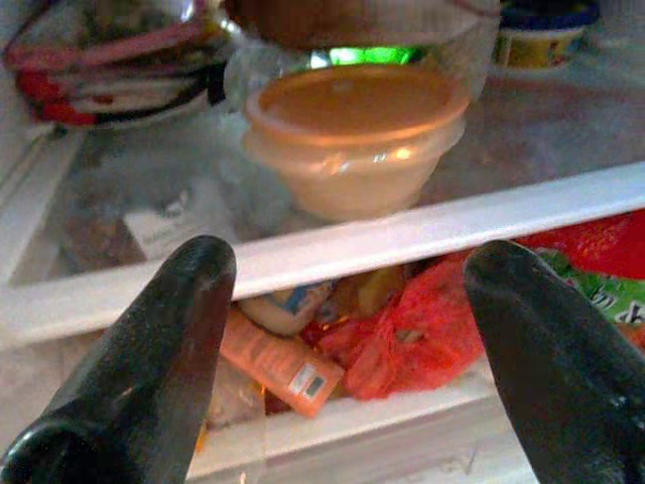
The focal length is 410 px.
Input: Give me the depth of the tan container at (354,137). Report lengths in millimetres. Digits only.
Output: 216
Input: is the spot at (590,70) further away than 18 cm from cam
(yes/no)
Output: yes
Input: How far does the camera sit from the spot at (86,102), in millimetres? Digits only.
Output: 336
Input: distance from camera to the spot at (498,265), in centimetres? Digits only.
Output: 9.2
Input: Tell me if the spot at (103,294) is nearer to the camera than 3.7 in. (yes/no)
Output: no
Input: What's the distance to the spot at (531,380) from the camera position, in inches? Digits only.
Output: 2.9
